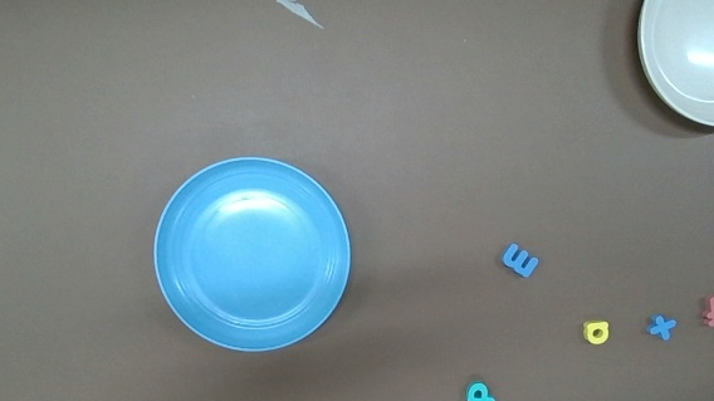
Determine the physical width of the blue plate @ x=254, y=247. 195 millimetres
